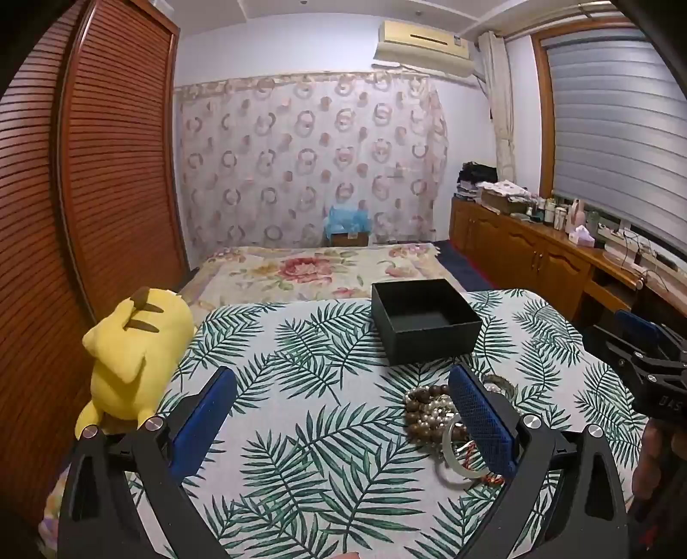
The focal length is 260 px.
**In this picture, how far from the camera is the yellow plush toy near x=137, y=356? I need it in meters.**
0.418 meters.

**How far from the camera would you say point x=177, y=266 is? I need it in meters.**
1.152 meters.

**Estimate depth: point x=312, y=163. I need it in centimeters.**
194.7 centimeters.

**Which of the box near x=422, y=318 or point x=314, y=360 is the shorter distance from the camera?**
Point x=314, y=360.

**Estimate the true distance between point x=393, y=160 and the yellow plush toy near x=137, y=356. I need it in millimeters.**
2179 millimeters.

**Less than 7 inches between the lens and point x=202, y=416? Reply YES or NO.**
YES.

